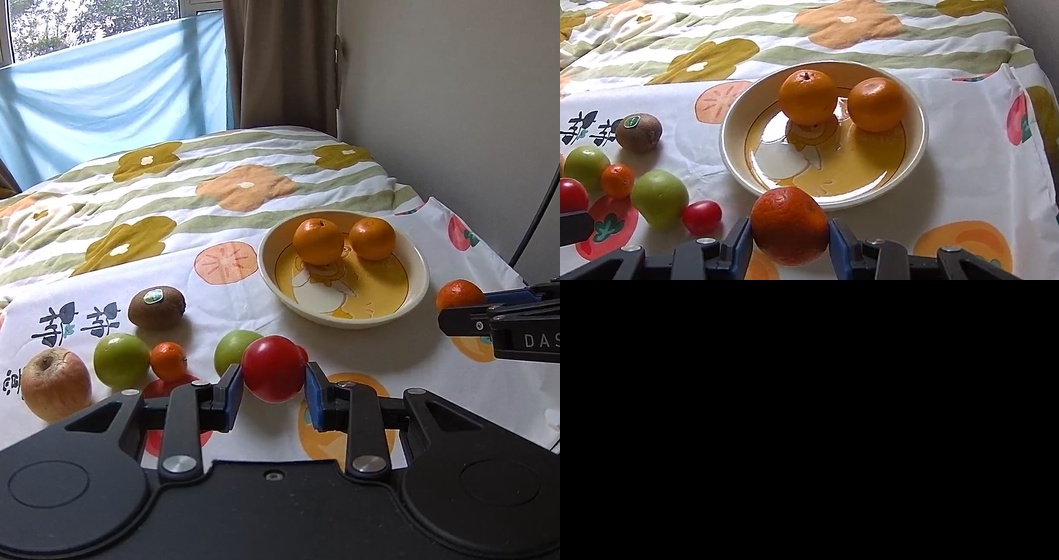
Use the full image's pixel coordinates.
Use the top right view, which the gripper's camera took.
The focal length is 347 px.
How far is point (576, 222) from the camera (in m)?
0.159
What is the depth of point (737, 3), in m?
1.081
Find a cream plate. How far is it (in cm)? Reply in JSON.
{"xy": [917, 147], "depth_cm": 29.2}
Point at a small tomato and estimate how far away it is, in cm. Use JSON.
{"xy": [701, 216], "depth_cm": 28.6}
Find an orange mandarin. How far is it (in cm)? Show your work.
Position in the image: (789, 225)
Opposite edges: (782, 187), (798, 266)
Apparent span = √((798 - 782)² + (266 - 187)²) = 81 px
Actual span ≈ 3.3 cm
Distance from the camera = focal length · actual span / apparent span = 347 · 3.3 / 81 = 14.1 cm
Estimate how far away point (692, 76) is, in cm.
79.1
